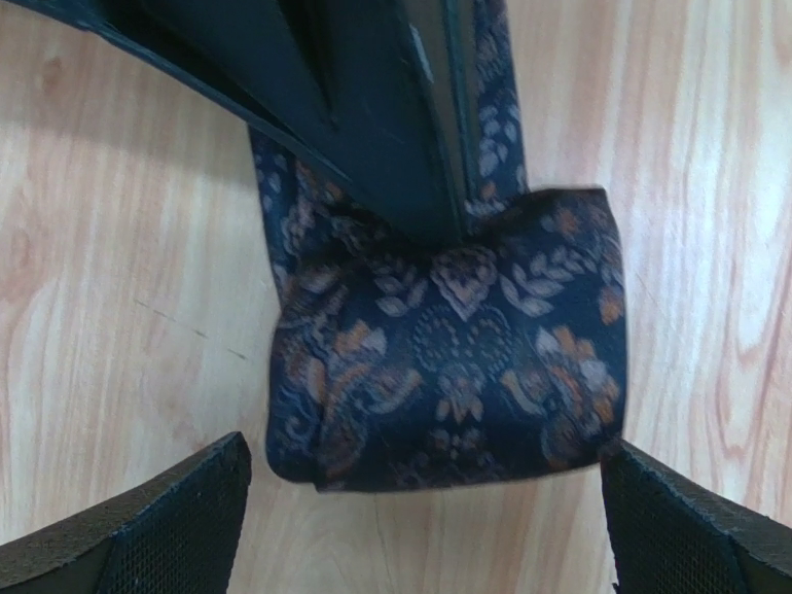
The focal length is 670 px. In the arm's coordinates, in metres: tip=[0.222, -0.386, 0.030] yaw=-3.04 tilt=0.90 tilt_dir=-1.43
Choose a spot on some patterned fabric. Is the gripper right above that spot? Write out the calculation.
Patterned fabric: pixel (452, 348)
Spot straight below the gripper: (423, 456)
Gap right in the picture ≈ 0.006 m
Gap up in the picture ≈ 0.022 m
Picture right, in the arm's axes = (cos(yaw), sin(yaw)) = (cos(-3.04), sin(-3.04)) = (-0.995, -0.101)
Picture up, in the arm's axes = (-sin(yaw), cos(yaw)) = (0.101, -0.995)
Move = gap right * picture right + gap up * picture up = 0.006 * (-0.995, -0.101) + 0.022 * (0.101, -0.995) = (-0.004, -0.022) m
Goal = tip + move = (0.222, -0.386) + (-0.004, -0.022) = (0.218, -0.408) m
Length of the move = sqrt((-0.004)^2 + (-0.022)^2) = 0.022 m
Lined up (within 0.02 m)? 0.022 >= 0.02, so no
